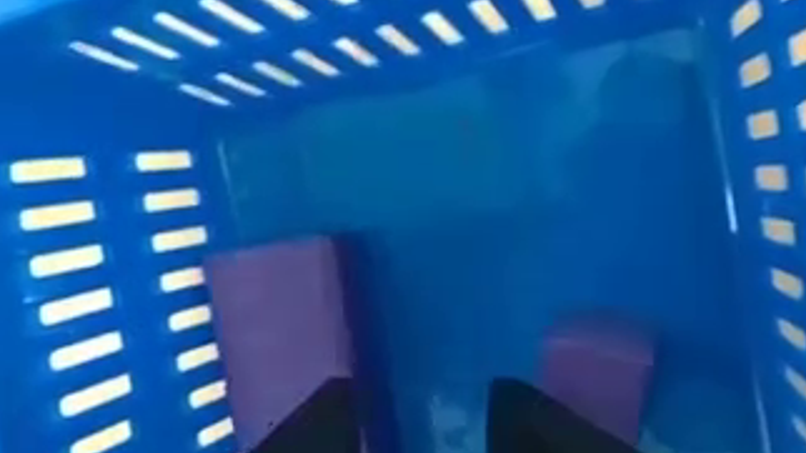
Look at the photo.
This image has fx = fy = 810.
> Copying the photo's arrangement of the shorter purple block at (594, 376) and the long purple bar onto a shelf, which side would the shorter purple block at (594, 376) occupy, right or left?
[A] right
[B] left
A
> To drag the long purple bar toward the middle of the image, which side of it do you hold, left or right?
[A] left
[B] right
B
